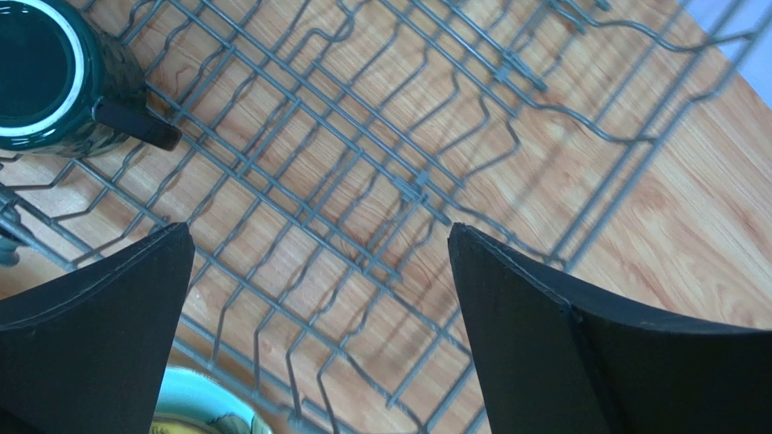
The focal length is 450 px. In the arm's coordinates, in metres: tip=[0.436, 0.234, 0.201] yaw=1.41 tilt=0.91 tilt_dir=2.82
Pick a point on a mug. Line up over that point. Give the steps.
Mug: at (36, 81)
Going straight down, the gripper lands at: (275, 209)
Offset right in the image ≈ -0.124 m
Offset up in the image ≈ 0.068 m
Image right, in the arm's axes = (cos(yaw), sin(yaw)) = (cos(1.41), sin(1.41)) = (0.160, 0.987)
Image up, in the arm's axes = (-sin(yaw), cos(yaw)) = (-0.987, 0.160)
Move = offset right × image right + offset up × image up = -0.124 × (0.160, 0.987) + 0.068 × (-0.987, 0.160) = (-0.087, -0.112) m
Goal = tip + move = (0.436, 0.234) + (-0.087, -0.112) = (0.349, 0.122) m
Length of the move = √((-0.087)² + (-0.112)²) = 0.142 m
Lined up already (within 0.02 m)? 0.142 ≥ 0.02, so no
